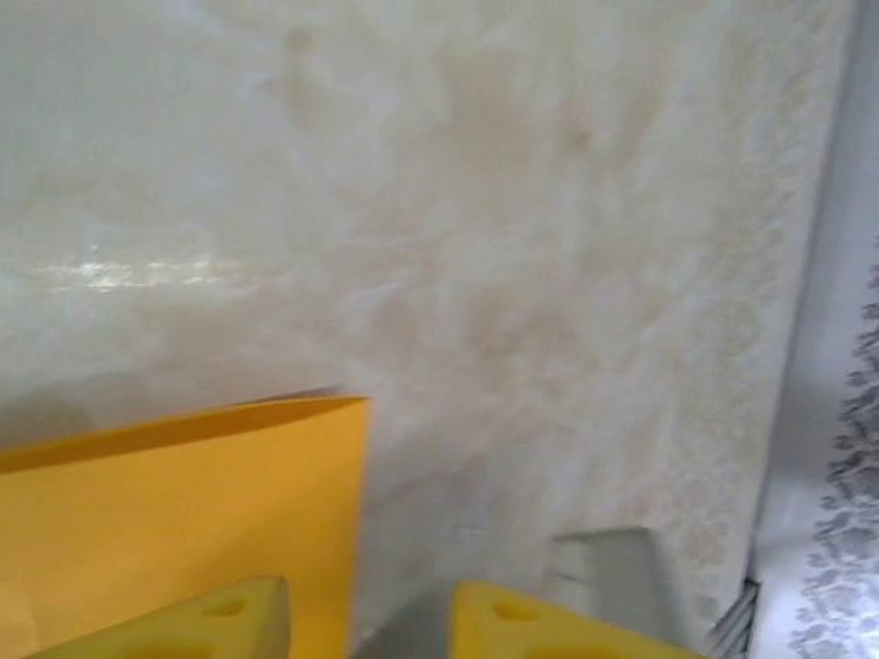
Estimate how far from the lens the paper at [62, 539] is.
About 12.3cm.
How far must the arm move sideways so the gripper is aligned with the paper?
Left: 6.1cm.
